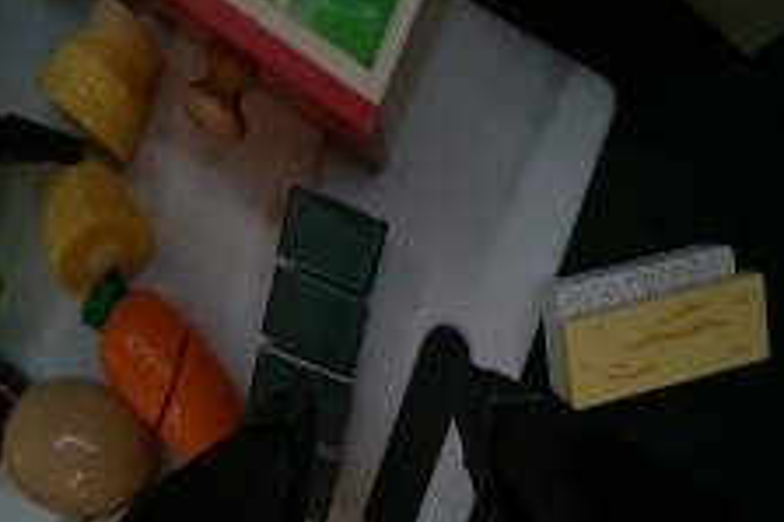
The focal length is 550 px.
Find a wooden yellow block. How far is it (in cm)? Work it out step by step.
Pixel: (719, 324)
Endpoints: (562, 367), (765, 313)
Span in the image = √((765 - 562)² + (367 - 313)²) = 210 px
True span ≈ 7.9 cm
Distance = focal length × true span / span in the image = 550 × 7.9 / 210 = 20.7 cm
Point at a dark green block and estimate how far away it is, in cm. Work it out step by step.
Pixel: (334, 239)
Endpoints: (286, 222), (376, 260)
Span in the image = √((376 - 286)² + (260 - 222)²) = 98 px
True span ≈ 3.5 cm
Distance = focal length × true span / span in the image = 550 × 3.5 / 98 = 19.6 cm
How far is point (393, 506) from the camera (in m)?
0.247
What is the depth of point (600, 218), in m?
0.237
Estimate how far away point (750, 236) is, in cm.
23.3
